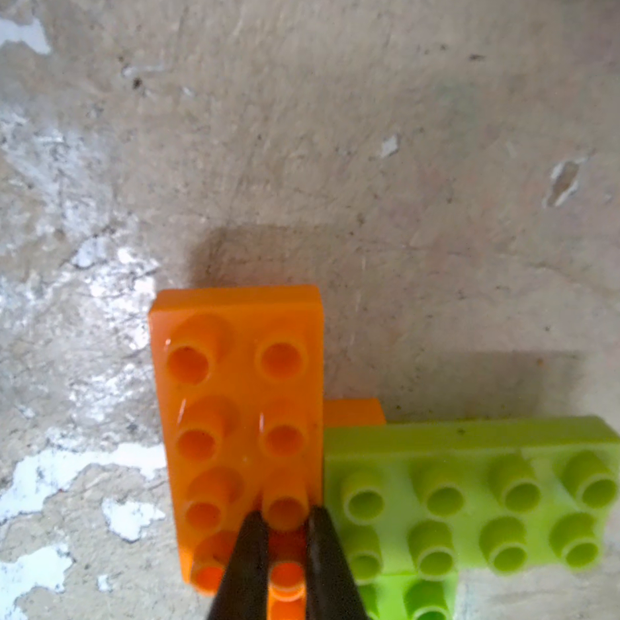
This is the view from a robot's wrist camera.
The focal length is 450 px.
Q: Left or right: which way does the lime green brick near 498,495 travel to reach the orange lego brick near 238,341 in this shot?
A: left
Q: Is the lime green brick near 498,495 less than 0.06 m wide from edge to edge? (Y/N)
A: Y
Q: As seen in the frame, should the lime green brick near 498,495 be carried up or down to reach the orange lego brick near 238,341?
A: up
